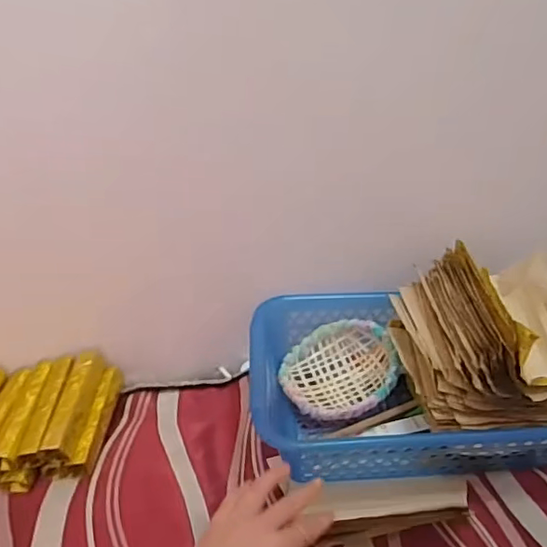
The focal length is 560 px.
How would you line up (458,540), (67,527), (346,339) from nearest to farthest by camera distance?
(458,540) → (67,527) → (346,339)

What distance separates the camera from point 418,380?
518mm

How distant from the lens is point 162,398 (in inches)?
24.78

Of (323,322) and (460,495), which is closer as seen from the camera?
(460,495)

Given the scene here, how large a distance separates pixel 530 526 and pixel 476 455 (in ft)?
0.262

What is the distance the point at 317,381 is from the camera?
2.009 ft

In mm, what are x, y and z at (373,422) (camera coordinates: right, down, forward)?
(106, 158, 565)

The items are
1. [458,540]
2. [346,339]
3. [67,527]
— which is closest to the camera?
[458,540]

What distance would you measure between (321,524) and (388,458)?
4.31 inches

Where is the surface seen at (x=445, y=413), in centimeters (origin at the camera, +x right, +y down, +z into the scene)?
(15.9, 12.9, 48.5)

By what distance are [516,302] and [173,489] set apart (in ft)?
1.285

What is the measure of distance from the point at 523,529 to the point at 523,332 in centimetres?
17.8

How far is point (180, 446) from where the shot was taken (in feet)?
1.865

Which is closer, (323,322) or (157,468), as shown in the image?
(157,468)

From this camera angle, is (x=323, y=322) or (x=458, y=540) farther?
(x=323, y=322)

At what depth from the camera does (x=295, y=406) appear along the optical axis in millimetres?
568

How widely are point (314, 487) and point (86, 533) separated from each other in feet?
0.725

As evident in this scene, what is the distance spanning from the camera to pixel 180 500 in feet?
1.665

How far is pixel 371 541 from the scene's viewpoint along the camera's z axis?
445 millimetres

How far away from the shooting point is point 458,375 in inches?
18.81

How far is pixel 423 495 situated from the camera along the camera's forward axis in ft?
1.535

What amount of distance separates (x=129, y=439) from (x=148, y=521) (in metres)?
0.109

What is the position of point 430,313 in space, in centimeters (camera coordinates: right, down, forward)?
(15.9, 4.1, 54.7)
